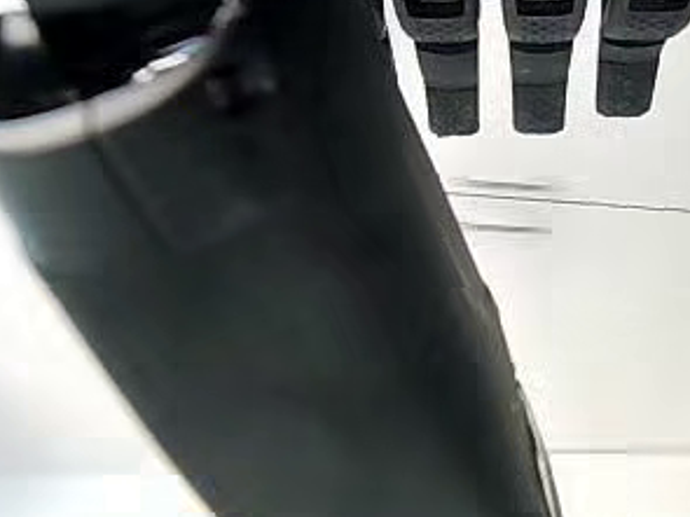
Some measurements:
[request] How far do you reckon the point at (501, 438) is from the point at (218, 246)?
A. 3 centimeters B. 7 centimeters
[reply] A.
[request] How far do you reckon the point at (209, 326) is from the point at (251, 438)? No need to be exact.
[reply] 1 centimeter.
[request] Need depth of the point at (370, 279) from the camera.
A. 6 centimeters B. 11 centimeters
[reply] A.
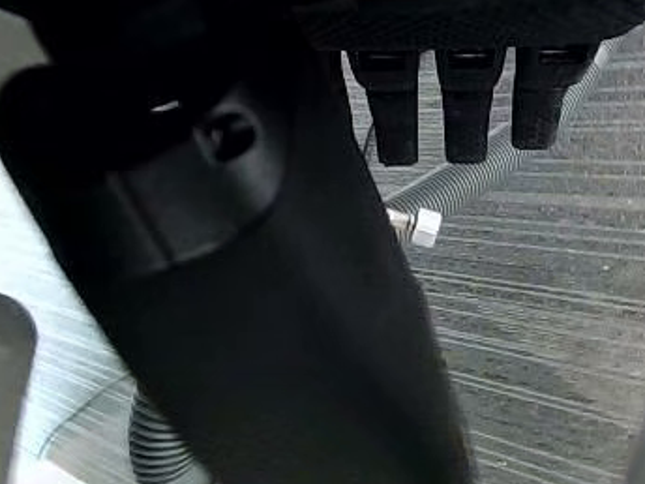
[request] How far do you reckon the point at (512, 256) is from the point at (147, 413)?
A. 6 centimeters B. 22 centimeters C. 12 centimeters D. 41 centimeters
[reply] D.
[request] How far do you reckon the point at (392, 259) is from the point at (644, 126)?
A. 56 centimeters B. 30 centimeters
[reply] A.
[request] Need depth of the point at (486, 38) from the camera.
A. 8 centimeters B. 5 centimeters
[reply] A.
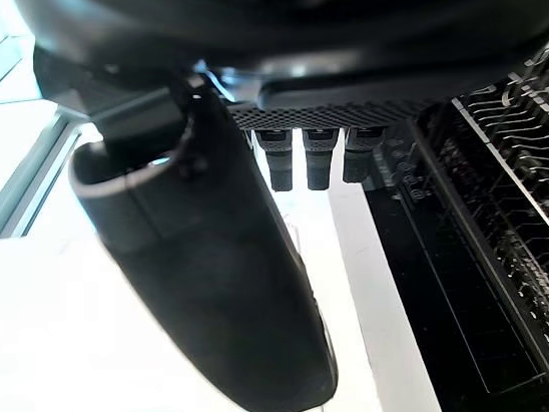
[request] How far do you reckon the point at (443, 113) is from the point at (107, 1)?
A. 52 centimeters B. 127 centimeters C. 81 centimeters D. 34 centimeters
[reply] A.
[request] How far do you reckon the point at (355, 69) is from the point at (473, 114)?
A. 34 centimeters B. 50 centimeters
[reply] B.
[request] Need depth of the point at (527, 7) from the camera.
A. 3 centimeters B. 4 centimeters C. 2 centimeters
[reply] B.
